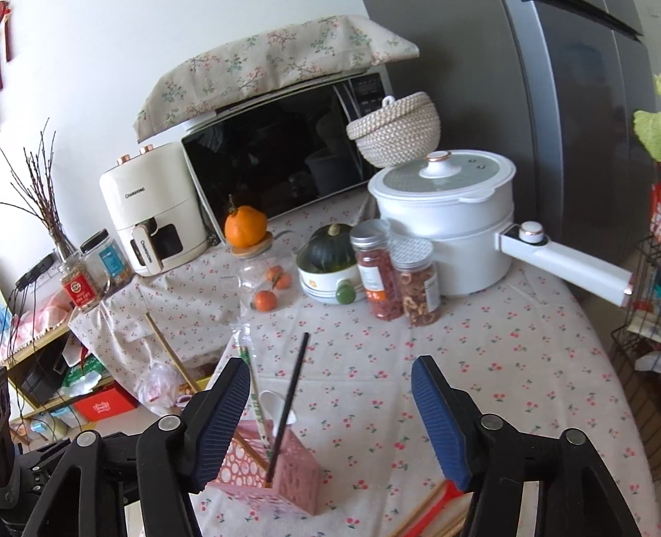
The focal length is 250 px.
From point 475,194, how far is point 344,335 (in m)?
0.283

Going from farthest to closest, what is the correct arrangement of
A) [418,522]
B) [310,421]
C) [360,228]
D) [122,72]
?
[122,72]
[360,228]
[310,421]
[418,522]

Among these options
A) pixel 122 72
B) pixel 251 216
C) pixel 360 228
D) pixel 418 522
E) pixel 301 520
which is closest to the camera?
pixel 418 522

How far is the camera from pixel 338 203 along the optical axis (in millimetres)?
724

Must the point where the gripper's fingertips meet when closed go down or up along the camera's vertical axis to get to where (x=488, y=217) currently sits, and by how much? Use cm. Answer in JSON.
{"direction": "up", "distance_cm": 11.8}

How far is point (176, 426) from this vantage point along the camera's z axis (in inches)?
2.82

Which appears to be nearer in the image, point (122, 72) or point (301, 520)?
point (301, 520)

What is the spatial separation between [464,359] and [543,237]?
0.651 ft

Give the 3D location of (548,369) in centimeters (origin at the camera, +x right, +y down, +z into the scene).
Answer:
(27.1, 11.4, 30.0)

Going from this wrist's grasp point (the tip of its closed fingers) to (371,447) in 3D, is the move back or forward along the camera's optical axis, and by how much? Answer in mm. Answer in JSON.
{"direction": "forward", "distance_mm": 178}

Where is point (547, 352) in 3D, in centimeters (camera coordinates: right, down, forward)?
(28.2, 9.8, 31.8)

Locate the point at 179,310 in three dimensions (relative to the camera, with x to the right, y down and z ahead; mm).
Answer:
(-381, 80, 696)

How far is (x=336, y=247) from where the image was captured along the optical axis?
51.5 cm

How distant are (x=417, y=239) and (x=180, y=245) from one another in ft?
1.785

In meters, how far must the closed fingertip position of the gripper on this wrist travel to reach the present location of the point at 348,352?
0.322

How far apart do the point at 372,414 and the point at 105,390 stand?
95.8 centimetres

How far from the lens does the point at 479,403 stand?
307 millimetres

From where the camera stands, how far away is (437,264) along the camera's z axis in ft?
1.367

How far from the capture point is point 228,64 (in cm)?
45.8

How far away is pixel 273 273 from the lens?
62.0 centimetres

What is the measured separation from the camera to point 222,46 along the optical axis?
444 mm

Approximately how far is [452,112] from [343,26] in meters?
0.350

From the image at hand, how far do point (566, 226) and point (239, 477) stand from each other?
708 mm

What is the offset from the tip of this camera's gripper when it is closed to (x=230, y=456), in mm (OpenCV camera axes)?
(-102, 141, 125)

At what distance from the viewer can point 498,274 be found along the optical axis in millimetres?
432

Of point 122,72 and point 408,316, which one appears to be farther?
point 122,72

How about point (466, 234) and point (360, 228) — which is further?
point (360, 228)
